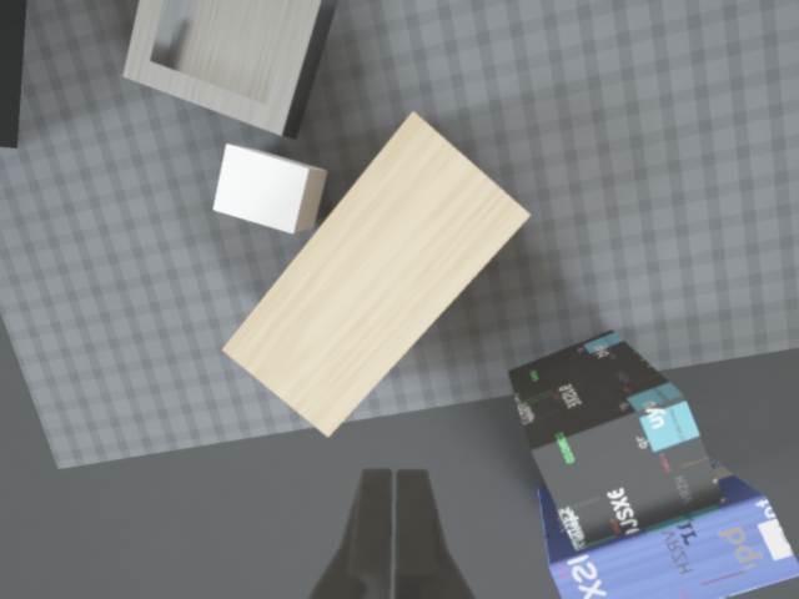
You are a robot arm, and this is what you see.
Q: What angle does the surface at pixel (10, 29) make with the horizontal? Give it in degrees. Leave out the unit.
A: 90
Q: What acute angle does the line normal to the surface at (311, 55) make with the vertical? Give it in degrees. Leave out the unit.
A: 89
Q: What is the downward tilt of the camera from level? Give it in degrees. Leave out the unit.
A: 77
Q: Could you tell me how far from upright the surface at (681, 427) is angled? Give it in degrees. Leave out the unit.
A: 90
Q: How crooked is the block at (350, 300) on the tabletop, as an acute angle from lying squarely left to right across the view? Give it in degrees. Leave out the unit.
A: 50
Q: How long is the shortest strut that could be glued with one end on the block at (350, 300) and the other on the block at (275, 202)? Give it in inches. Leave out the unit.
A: 0.3
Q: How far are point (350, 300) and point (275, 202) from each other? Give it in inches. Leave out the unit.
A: 1.7
